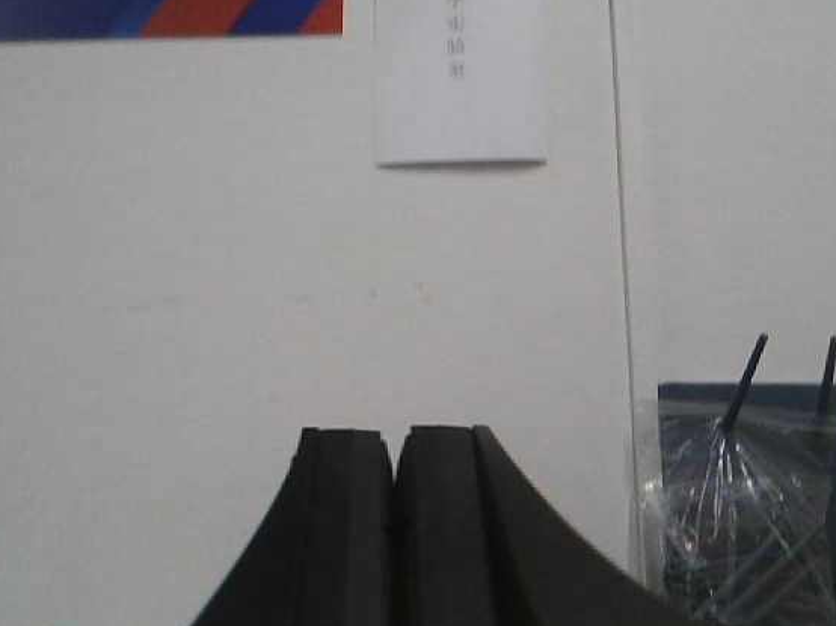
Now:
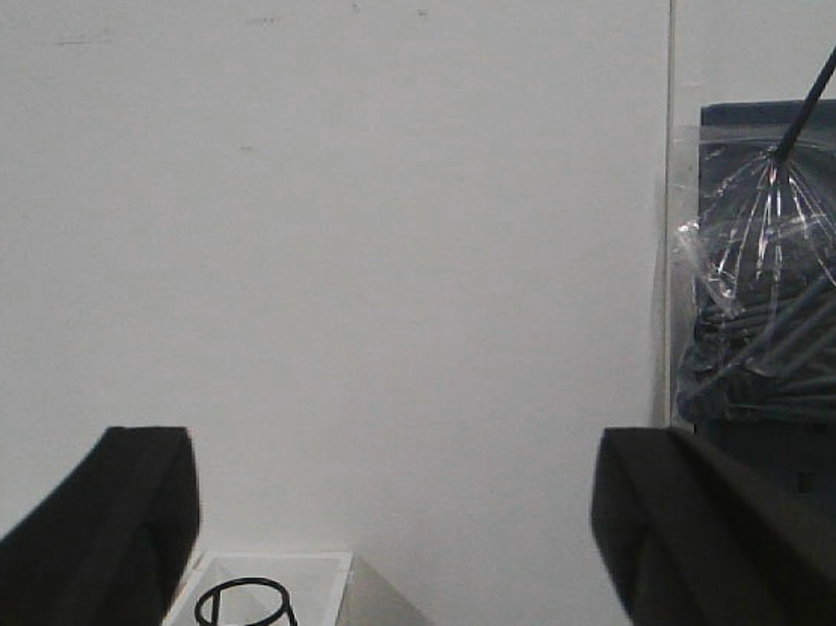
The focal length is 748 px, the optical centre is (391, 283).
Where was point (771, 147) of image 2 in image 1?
[718, 419]
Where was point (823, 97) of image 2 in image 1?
[754, 380]
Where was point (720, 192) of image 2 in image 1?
[678, 455]
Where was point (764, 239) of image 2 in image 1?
[719, 499]
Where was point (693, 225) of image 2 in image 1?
[658, 483]
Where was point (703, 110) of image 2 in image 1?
[660, 386]
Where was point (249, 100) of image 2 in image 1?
[281, 359]
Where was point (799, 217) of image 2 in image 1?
[747, 482]
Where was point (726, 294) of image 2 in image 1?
[689, 548]
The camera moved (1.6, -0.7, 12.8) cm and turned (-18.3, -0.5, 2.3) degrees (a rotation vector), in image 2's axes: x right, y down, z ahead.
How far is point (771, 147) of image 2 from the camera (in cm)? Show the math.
Same point in image 1: (718, 419)
Lens distortion: small
Without the rotation = (718, 419) rotated by (18.3, 0.5, -2.3) degrees = (725, 165)
Disparity in x = 725 - 771 = -46 px
Pixels from centre = 725 - 391 = 334 px
Depth = (focal length * move right - pixels from centre * move ahead) / disparity = (748 * 1.6 - 334 * 12.8) / (-46) = (1196.8 - 4275.2) / (-46) = -3078.4 / (-46) = 66.9 cm
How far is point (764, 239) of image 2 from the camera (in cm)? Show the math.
Same point in image 1: (719, 499)
Lens distortion: small
Without the rotation = (719, 499) rotated by (18.3, 0.5, -2.3) degrees = (718, 242)
Disparity in x = 718 - 764 = -46 px
Pixels from centre = 718 - 391 = 327 px
Depth = (focal length * move right - pixels from centre * move ahead) / disparity = (748 * 1.6 - 327 * 12.8) / (-46) = (1196.8 - 4185.6) / (-46) = -2988.8 / (-46) = 65.0 cm
